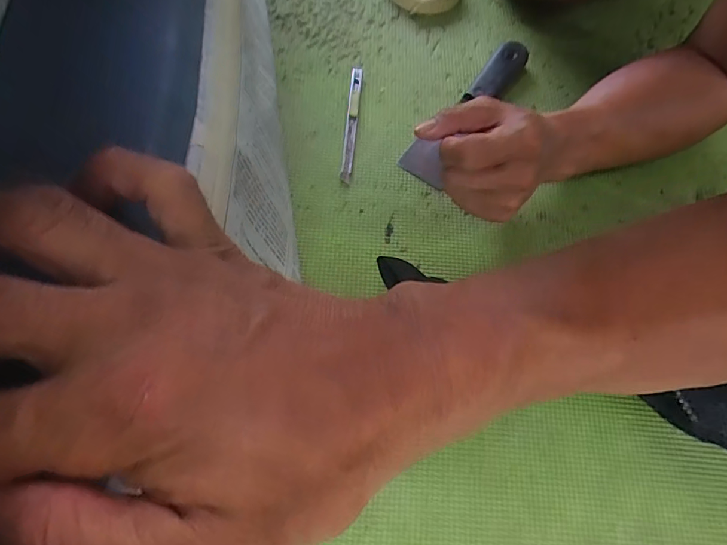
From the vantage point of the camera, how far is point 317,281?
1.227ft

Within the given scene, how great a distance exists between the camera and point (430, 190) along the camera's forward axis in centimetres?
42.2

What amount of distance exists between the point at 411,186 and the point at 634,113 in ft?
0.654

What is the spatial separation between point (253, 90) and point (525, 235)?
10.04 inches

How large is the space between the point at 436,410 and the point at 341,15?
0.502 m

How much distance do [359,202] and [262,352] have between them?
295 mm

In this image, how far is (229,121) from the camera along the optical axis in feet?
0.731

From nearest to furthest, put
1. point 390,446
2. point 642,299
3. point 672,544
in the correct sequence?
point 390,446, point 642,299, point 672,544

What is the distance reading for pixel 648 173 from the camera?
444 mm

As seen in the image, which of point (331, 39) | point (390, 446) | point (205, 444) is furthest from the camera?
point (331, 39)

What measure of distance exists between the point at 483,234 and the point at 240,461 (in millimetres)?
327

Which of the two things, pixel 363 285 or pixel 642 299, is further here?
pixel 363 285

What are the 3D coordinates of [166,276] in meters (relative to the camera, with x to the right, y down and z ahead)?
(-0.059, 0.001, 0.139)

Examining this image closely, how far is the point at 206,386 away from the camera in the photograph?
0.397 ft

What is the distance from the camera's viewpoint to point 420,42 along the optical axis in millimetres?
500

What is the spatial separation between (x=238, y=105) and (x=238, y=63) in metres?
0.030

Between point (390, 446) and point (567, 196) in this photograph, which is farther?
point (567, 196)

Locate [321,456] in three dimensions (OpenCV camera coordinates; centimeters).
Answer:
(-1.1, 5.0, 12.6)

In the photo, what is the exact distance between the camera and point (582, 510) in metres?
0.320

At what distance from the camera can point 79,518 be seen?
4.24 inches

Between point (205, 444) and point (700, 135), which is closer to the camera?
point (205, 444)

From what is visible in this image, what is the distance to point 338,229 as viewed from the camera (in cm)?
39.9

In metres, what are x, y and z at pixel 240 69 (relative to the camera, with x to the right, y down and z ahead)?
(-0.066, -0.109, 0.249)
